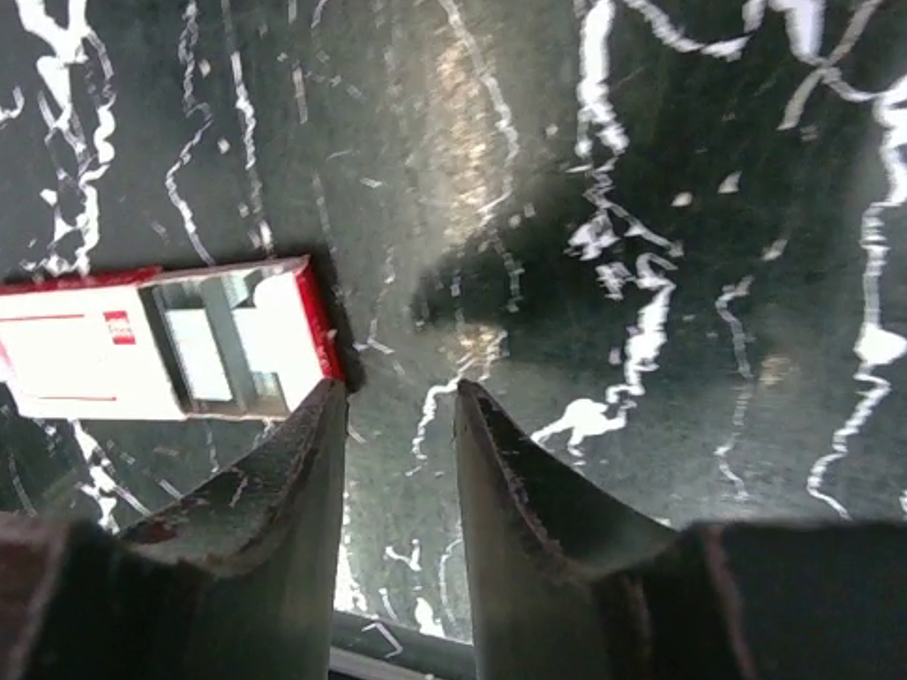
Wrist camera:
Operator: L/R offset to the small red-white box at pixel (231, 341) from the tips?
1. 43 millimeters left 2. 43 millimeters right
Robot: 1.
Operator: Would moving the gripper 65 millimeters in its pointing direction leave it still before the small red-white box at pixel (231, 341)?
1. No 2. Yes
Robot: 1.
